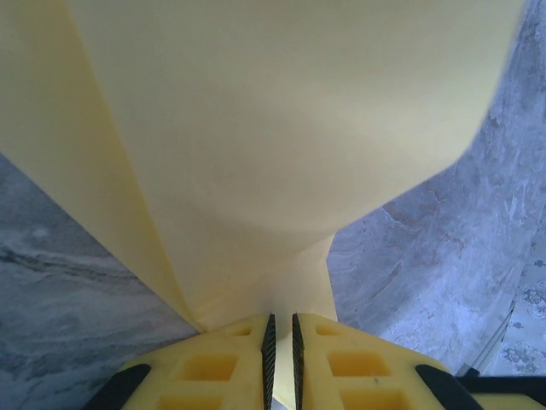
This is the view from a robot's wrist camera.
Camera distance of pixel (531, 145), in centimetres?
28.8 centimetres

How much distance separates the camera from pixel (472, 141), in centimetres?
17.6 centimetres

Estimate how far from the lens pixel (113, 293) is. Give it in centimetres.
6.0 centimetres

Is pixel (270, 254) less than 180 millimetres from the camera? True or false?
True

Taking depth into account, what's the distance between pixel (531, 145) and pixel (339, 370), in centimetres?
31.3 centimetres

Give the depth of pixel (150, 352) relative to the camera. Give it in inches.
2.7 inches

